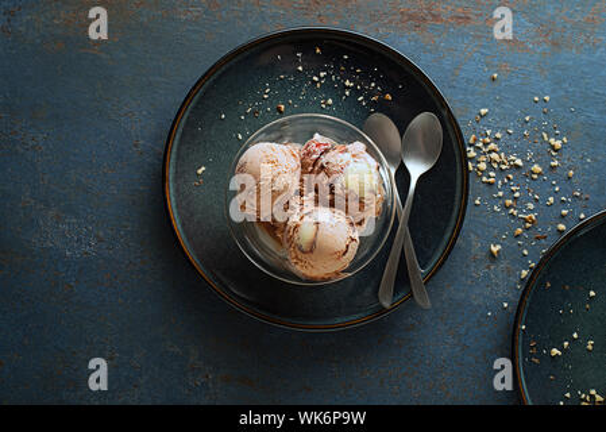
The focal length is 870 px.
The vector from the chocolate ice cream scoop at pixel 269,178 to the glass bowl at pixel 273,246 has a length of 5.5 centimetres.
To fit around the round dark blue plate at pixel 298,92, the fingers should spread 21.6 centimetres.
The chocolate ice cream scoop at pixel 269,178 measures 5.1 centimetres across.
In reality, the glass bowl at pixel 273,246 is 11.6 centimetres wide.
